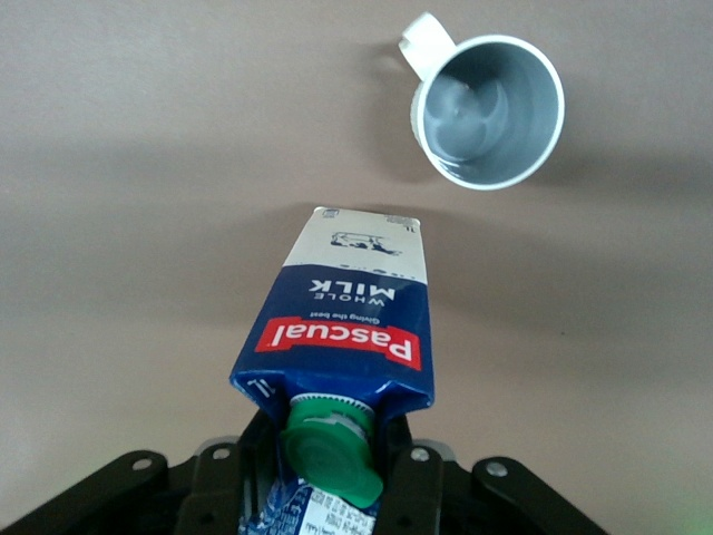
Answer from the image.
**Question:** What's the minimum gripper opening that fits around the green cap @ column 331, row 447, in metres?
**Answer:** 0.029 m.

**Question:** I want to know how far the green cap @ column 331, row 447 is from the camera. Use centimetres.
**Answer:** 12.9 cm.

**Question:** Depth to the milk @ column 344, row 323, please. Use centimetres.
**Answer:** 16.1 cm.

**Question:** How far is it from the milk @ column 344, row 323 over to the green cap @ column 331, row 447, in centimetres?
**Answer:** 4.7 cm.

